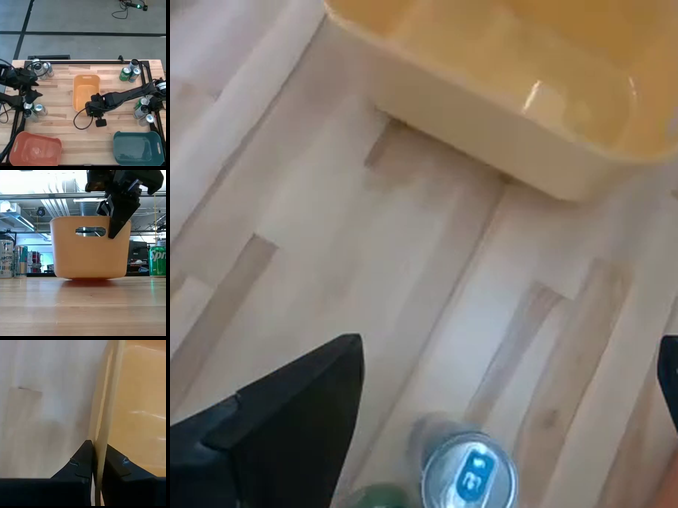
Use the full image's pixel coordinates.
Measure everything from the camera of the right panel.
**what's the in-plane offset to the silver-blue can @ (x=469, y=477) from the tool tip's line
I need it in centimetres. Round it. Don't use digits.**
Left by one centimetre, down by fifteen centimetres.

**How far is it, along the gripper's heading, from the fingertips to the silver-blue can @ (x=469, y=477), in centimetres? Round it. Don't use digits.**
Twelve centimetres.

